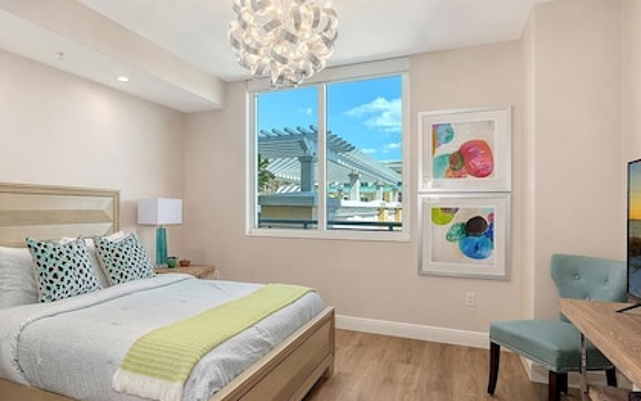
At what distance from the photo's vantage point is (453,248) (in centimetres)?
405

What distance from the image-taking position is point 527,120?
375 centimetres

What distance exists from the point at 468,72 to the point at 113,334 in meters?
3.63

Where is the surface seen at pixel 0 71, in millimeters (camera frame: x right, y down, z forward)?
(-2403, -976, 2800)

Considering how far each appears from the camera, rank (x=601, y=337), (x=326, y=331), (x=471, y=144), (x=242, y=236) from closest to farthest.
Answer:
(x=601, y=337) < (x=326, y=331) < (x=471, y=144) < (x=242, y=236)

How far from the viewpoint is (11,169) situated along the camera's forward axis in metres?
2.87

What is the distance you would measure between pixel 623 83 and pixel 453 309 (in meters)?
2.15

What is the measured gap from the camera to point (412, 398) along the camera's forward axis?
288 centimetres

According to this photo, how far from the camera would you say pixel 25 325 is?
199cm

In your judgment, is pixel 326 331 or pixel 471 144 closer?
pixel 326 331

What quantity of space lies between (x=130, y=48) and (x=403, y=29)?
7.37 ft

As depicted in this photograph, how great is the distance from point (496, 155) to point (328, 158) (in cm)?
159

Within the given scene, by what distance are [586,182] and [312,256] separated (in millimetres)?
2414

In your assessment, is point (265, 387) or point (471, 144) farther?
point (471, 144)

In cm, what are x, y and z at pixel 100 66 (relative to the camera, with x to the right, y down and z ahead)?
(-184, -112, 324)

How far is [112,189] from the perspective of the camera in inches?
151

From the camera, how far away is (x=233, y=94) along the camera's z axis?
4.76 m

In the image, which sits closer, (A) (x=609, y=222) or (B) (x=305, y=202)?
(A) (x=609, y=222)

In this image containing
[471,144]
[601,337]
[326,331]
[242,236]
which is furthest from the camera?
[242,236]

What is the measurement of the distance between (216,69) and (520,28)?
2769mm

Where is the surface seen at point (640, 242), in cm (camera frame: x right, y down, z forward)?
(148, 20, 224)

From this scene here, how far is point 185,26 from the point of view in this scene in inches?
128

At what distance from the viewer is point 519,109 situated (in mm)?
3892
